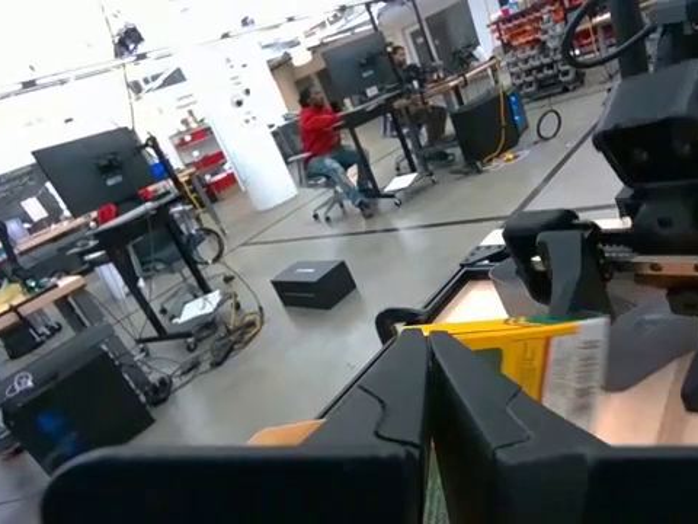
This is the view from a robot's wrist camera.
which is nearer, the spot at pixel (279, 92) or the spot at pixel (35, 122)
The spot at pixel (35, 122)
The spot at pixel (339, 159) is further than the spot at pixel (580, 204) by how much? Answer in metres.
Roughly 1.60 metres
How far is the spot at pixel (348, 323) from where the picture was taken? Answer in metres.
Roughly 2.69 metres
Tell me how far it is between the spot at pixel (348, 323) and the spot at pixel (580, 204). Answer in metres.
Roughly 1.61 metres
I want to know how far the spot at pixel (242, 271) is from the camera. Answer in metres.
Roughly 4.49 metres
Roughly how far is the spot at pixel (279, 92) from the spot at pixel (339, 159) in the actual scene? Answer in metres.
Roughly 1.97 metres
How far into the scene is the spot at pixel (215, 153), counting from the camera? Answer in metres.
Roughly 5.88 metres
